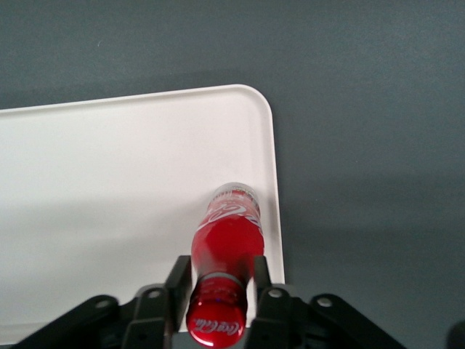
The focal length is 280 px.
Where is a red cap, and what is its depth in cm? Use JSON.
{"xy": [215, 318], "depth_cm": 12.2}
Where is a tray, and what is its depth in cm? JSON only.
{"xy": [109, 181], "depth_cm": 30.3}
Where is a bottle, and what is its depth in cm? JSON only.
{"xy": [228, 238], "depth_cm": 17.1}
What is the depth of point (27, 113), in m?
0.293
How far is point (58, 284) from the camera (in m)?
0.324
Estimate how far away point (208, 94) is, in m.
0.286
